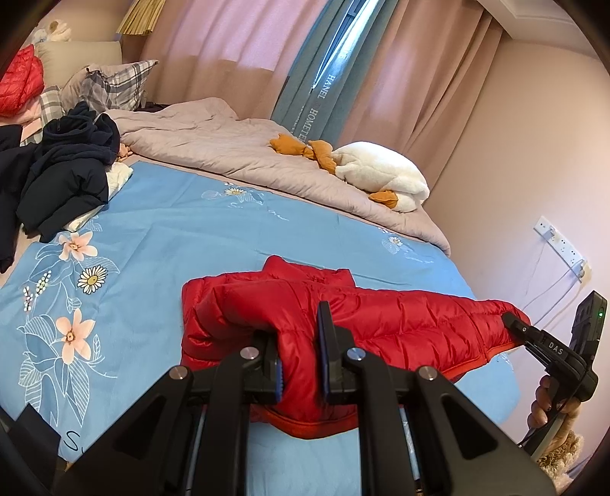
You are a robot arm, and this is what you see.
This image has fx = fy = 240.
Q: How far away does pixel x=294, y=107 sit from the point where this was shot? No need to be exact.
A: 1.23 m
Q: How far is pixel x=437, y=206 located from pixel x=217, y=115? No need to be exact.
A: 1.60 m
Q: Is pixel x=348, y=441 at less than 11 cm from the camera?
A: No
